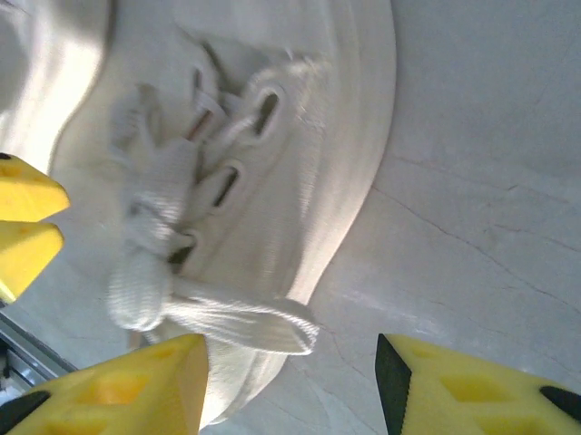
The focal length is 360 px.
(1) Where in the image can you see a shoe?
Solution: (290, 136)
